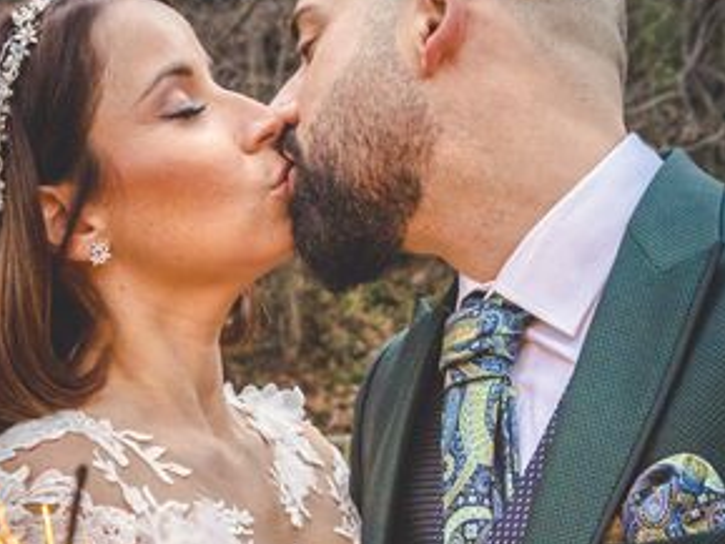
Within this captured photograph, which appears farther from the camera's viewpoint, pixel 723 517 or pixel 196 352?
pixel 196 352

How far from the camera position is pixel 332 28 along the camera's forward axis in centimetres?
218

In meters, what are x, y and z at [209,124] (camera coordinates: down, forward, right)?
(-0.23, 2.39, -0.24)

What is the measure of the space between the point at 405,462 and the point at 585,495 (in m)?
0.46

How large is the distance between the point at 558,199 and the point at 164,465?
0.75m

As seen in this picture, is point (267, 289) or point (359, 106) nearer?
point (359, 106)

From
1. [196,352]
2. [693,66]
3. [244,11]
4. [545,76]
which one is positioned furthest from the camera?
[693,66]

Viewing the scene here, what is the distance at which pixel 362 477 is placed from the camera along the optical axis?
2472mm

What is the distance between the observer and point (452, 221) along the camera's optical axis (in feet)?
6.73

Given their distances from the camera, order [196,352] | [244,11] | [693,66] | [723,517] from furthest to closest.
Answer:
[693,66] → [244,11] → [196,352] → [723,517]

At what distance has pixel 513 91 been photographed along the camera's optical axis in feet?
6.61

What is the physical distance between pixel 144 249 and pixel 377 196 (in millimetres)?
495

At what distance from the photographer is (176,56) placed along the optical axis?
7.93 feet

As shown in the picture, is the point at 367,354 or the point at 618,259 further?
the point at 367,354

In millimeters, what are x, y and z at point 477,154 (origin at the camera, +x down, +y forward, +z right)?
(-156, 2018, 154)

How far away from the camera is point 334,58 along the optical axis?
2146 mm

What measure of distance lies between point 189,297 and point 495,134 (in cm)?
71

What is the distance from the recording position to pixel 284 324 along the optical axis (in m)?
10.4

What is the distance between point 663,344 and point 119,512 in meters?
0.86

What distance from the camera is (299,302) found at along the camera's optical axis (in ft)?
34.8

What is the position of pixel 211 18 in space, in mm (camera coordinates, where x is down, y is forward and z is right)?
(-1345, 8127, -801)

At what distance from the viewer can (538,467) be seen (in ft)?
5.90

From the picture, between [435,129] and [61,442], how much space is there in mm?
717
